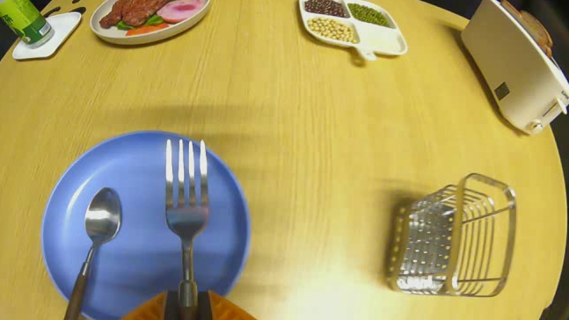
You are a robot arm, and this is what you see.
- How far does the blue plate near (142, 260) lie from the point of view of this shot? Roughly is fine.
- 22 centimetres
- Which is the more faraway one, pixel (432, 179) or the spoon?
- Pixel (432, 179)
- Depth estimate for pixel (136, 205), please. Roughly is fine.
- 25 centimetres
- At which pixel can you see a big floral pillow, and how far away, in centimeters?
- There isn't a big floral pillow in this view.
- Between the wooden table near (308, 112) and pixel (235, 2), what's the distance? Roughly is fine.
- 29 centimetres
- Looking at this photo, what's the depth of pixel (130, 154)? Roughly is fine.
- 26 centimetres
